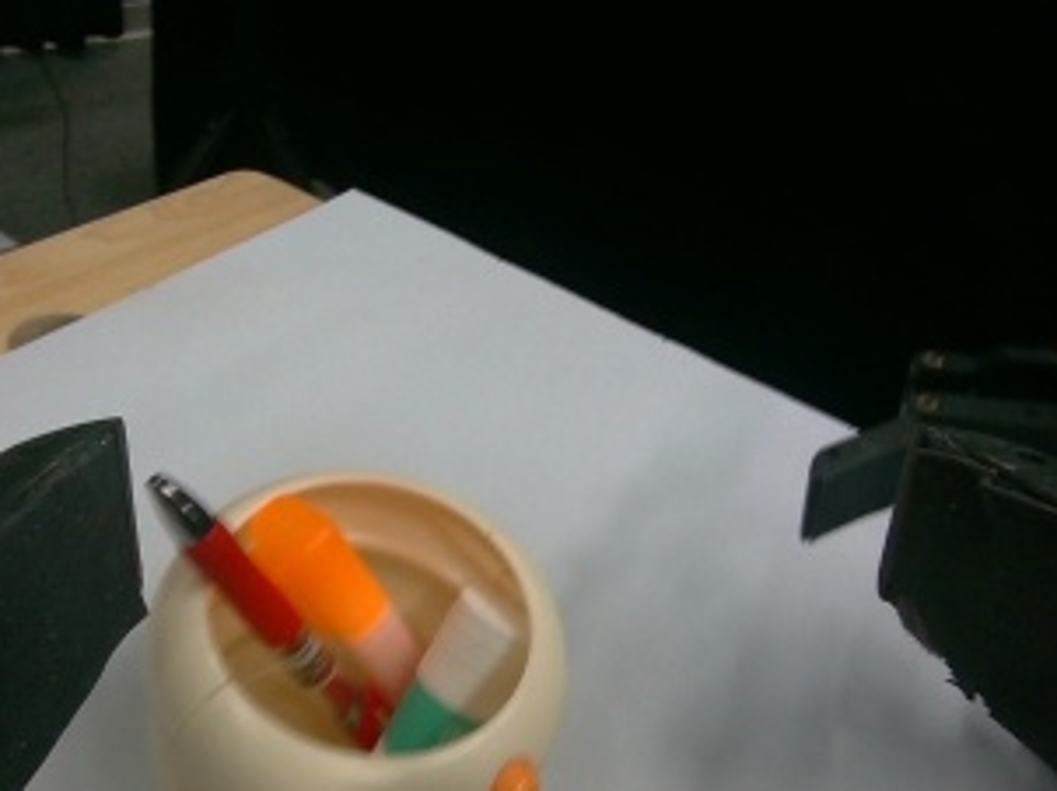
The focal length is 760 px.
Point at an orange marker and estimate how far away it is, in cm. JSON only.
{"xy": [299, 551], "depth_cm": 18.2}
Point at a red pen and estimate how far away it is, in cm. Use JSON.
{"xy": [211, 551], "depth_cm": 16.7}
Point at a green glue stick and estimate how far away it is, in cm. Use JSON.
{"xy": [449, 701], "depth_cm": 19.0}
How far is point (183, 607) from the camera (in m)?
0.172
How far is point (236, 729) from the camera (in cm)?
15.4
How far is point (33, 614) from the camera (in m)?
0.069
